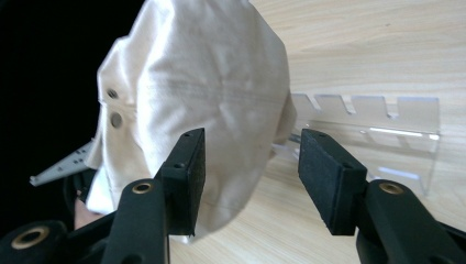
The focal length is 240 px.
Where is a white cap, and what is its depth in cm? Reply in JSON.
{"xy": [203, 94], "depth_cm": 16.8}
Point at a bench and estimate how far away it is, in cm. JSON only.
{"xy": [379, 44], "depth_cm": 30.6}
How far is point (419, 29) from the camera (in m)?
0.283
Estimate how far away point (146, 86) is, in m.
0.156
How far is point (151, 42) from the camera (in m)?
0.187
